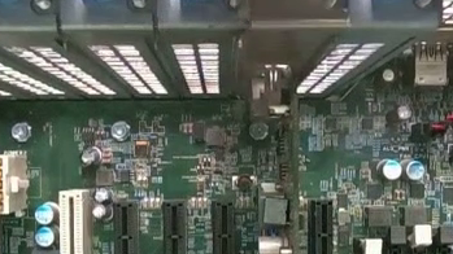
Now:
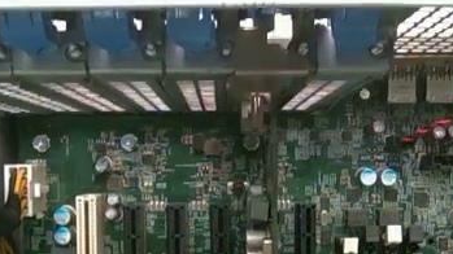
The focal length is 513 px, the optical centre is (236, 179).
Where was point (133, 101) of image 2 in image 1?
[122, 79]
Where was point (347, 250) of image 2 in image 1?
[368, 253]
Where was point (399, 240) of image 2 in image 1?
[428, 242]
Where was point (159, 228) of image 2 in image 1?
[154, 228]
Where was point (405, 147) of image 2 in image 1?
[434, 136]
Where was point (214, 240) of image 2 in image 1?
[217, 242]
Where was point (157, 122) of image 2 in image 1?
[153, 108]
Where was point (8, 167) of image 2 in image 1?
out of view
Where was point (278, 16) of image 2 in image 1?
out of view
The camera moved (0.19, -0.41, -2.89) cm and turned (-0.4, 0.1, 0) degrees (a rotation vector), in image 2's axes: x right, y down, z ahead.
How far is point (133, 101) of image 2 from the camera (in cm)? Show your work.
Same point in image 1: (122, 79)
Lens distortion: small
Corrected for the turn = (122, 79) rotated by (0.4, -0.1, 0) degrees = (121, 75)
Disparity in y = 75 − 101 = -26 px
Pixels from centre = 75 − 179 = -104 px
Depth = (focal length × move down − pixels from centre × move ahead) / disparity = (513 × (-0.41) − (-104) × (-2.89)) / (-26) = (-210.33 − 300.56) / (-26) = -510.89 / (-26) = 19.6 cm
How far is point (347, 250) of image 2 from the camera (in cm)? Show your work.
Same point in image 1: (368, 253)
Lens distortion: small
Corrected for the turn = (368, 253) rotated by (0.4, -0.1, 0) degrees = (367, 249)
Disparity in x = 367 − 347 = 20 px
Pixels from centre = 367 − 236 = 131 px
Depth = (focal length × move right − pixels from centre × move ahead) / disparity = (513 × 0.19 − 131 × (-2.89)) / 20 = (97.47 − (-378.59)) / 20 = 476.06 / 20 = 23.8 cm
